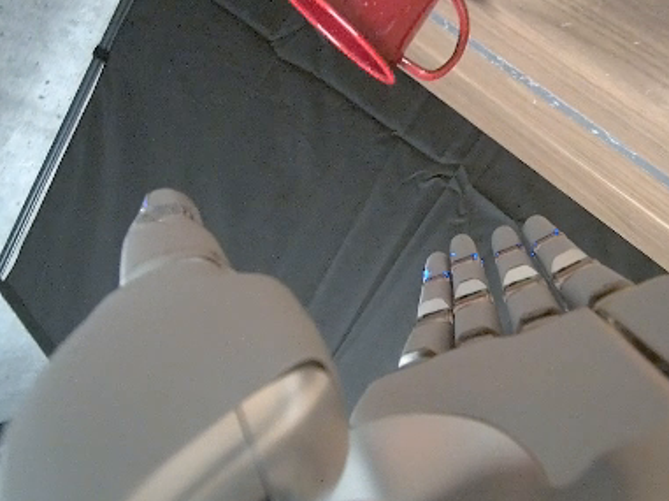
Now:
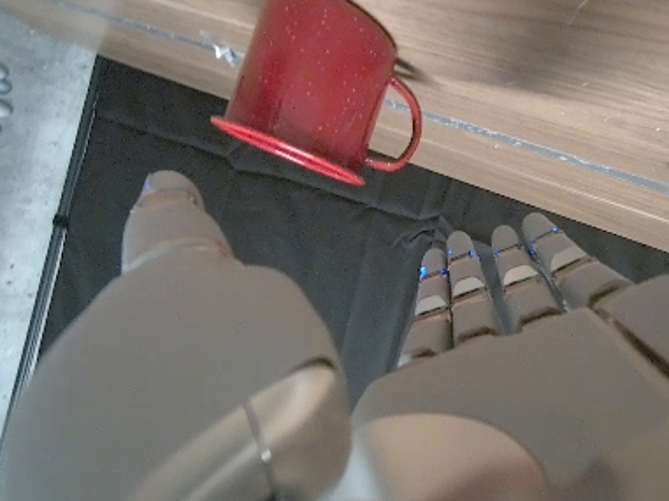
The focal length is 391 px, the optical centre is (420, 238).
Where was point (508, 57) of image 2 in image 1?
out of view
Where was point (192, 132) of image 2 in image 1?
[245, 5]
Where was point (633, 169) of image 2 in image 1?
[658, 161]
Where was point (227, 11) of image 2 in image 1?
out of view
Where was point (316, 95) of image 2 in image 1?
out of view
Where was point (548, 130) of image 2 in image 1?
[588, 94]
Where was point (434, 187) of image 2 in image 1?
[463, 135]
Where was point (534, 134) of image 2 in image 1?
[574, 95]
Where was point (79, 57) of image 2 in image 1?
out of view
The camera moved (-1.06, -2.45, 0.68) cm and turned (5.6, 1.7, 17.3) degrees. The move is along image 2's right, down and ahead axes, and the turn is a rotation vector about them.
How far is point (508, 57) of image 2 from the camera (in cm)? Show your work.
Same point in image 1: out of view, so can't triangulate
Depth ≈ 19.6 cm
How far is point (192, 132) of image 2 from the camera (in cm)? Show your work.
Same point in image 1: (245, 5)
Lens distortion: small, but non-square pixels can throw off triangulation
Depth ≈ 74.0 cm
